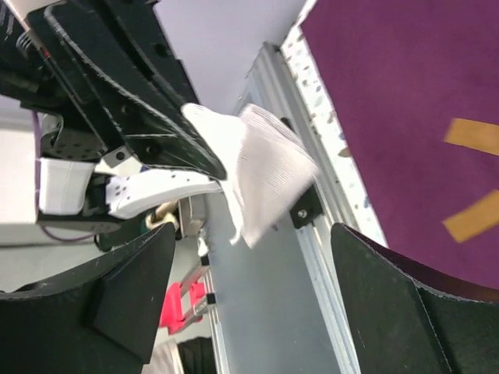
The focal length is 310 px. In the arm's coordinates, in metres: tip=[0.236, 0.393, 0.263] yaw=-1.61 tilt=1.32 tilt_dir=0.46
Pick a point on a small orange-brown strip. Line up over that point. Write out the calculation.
Small orange-brown strip: pixel (475, 220)
Going straight down, the gripper lands at: (252, 228)
Offset right in the image ≈ -0.018 m, ignoring height (the point only appears right of the landing spot because of the viewpoint)
Offset up in the image ≈ 0.010 m
Image right, in the arm's axes = (cos(yaw), sin(yaw)) = (cos(-1.61), sin(-1.61)) = (-0.039, -0.999)
Image up, in the arm's axes = (-sin(yaw), cos(yaw)) = (0.999, -0.039)
Move = offset right * image right + offset up * image up = -0.018 * (-0.039, -0.999) + 0.010 * (0.999, -0.039) = (0.011, 0.018) m
New position = tip + move = (0.236, 0.393) + (0.011, 0.018) = (0.247, 0.411) m
Distance to move = sqrt(0.011^2 + 0.018^2) = 0.021 m
Already lined up (within 0.02 m)? 0.021 >= 0.02, so no
